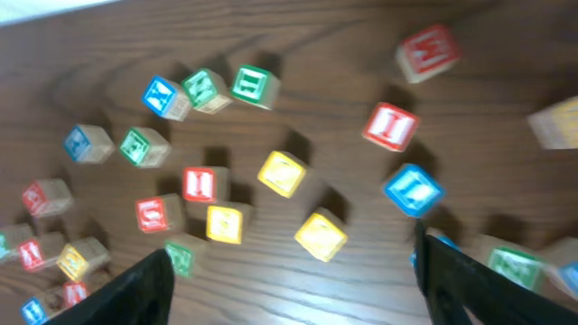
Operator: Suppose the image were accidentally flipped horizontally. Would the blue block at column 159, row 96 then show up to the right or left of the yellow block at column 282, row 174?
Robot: right
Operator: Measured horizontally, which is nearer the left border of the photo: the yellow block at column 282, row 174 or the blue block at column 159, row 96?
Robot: the blue block
